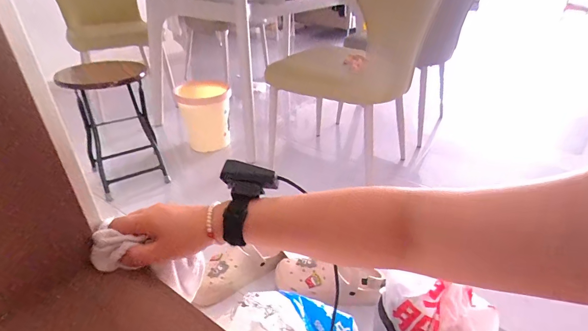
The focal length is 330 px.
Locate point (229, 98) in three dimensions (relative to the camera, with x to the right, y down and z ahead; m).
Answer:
(-0.315, -0.325, 1.612)

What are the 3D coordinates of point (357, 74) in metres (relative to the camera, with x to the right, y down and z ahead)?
(0.231, -0.334, 1.211)

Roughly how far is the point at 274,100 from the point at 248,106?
23.3cm

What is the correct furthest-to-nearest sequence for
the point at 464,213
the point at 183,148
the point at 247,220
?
the point at 183,148 → the point at 247,220 → the point at 464,213

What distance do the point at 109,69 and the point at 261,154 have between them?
31.45 inches

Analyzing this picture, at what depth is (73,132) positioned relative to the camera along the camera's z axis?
3.990 ft

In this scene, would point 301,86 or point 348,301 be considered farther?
point 301,86

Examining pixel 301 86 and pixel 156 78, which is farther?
pixel 156 78

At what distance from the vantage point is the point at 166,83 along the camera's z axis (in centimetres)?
196.8

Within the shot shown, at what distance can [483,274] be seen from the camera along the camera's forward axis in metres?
0.30

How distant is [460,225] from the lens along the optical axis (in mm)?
316

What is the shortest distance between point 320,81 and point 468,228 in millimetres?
866

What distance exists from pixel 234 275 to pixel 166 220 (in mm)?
552

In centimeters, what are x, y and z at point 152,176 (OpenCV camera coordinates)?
(-58.1, 4.5, 136.0)

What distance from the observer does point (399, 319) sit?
2.098ft

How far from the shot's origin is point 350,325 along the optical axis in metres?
0.66

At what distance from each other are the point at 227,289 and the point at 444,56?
1.49 metres

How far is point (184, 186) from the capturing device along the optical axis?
191.9 cm

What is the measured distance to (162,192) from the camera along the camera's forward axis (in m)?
1.40

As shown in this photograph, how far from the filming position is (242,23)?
140.7 cm

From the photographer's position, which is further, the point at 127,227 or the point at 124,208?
the point at 124,208

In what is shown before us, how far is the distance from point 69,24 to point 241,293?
81.11 inches

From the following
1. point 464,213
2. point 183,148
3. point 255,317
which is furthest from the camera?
point 183,148
